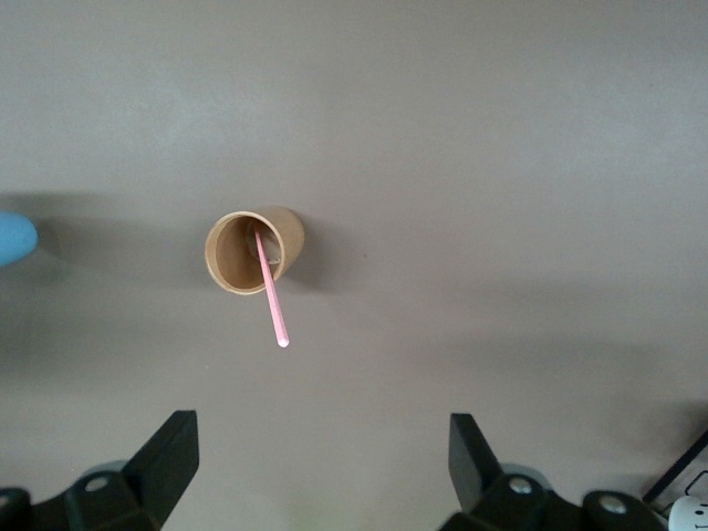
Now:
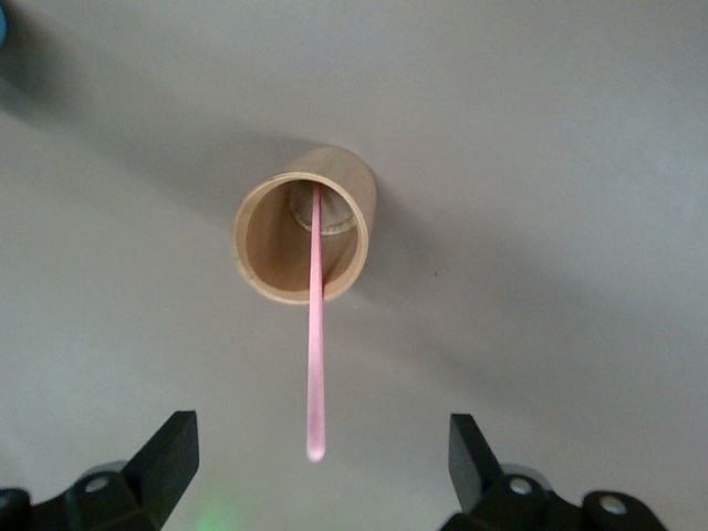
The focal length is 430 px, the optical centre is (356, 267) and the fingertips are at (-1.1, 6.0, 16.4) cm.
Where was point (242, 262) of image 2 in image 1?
[217, 277]
